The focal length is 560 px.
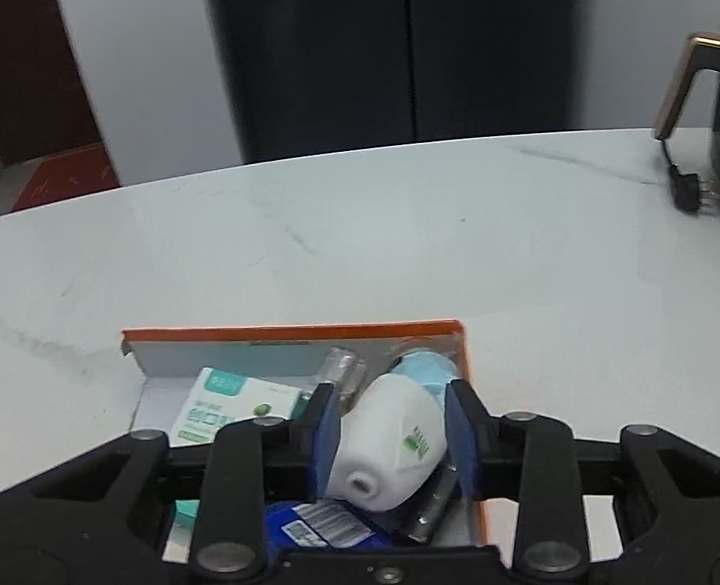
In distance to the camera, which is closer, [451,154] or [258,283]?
[258,283]

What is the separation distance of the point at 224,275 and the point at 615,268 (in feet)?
1.078

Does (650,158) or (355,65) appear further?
(355,65)

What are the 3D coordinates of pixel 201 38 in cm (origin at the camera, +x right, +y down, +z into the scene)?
(-37.0, -57.7, 116.2)

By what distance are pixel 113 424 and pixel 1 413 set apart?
0.117 metres

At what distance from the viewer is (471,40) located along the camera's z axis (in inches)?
48.54

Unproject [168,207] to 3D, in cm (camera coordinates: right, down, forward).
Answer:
(-20.2, -8.7, 56.2)

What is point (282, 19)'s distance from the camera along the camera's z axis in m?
1.171

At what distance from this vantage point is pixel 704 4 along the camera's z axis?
74.2cm

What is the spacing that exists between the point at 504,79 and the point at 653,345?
111.4 centimetres

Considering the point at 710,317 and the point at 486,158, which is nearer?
the point at 710,317

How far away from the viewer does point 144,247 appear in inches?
20.35

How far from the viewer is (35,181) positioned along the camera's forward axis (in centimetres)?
208.6

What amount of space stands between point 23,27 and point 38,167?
2.101 ft

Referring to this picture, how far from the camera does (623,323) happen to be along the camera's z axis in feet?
1.265

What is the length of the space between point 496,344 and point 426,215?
160mm

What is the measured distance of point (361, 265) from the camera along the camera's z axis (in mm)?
464

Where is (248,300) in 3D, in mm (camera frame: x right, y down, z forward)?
(-90, 7, 449)

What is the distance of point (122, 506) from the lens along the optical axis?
70 mm

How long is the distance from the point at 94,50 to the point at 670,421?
1.340 m

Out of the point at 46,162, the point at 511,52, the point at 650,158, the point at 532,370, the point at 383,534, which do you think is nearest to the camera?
the point at 383,534

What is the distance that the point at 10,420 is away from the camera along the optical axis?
37.8cm

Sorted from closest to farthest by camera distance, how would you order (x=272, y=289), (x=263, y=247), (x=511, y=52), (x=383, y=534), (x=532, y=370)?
(x=383, y=534) → (x=532, y=370) → (x=272, y=289) → (x=263, y=247) → (x=511, y=52)
